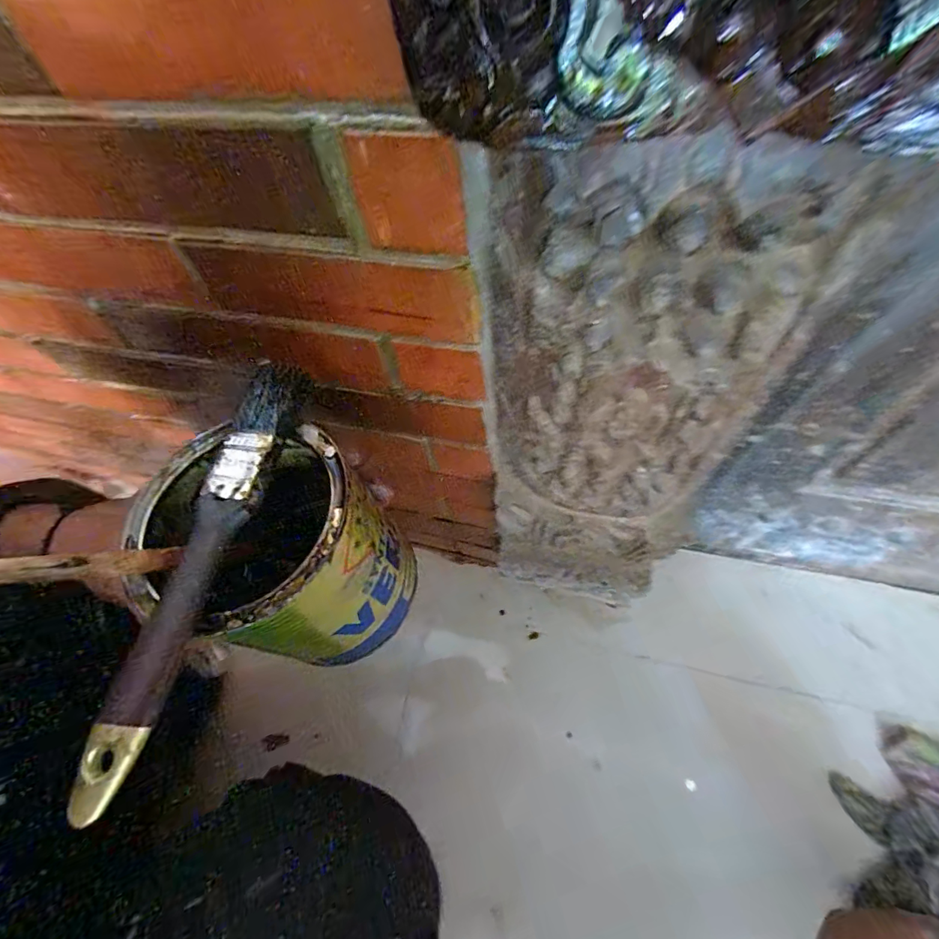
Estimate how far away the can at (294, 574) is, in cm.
23.6
